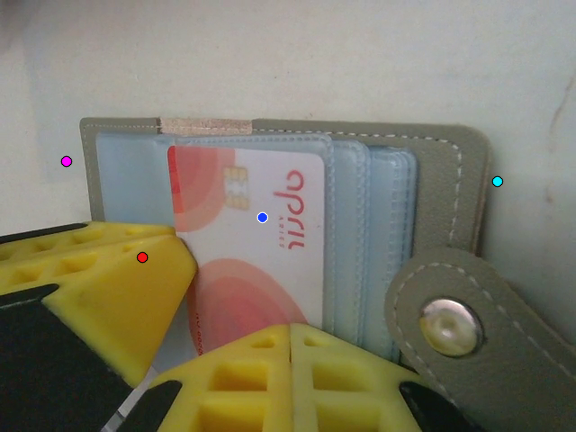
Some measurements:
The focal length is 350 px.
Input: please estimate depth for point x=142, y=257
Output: Looks like 9.7 cm.
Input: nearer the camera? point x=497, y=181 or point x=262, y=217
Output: That's point x=497, y=181.
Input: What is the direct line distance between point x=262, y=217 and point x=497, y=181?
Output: Looks like 5.1 cm.
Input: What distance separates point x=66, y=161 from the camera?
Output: Looks like 19.7 cm.
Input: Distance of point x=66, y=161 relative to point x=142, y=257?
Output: About 13.7 cm.
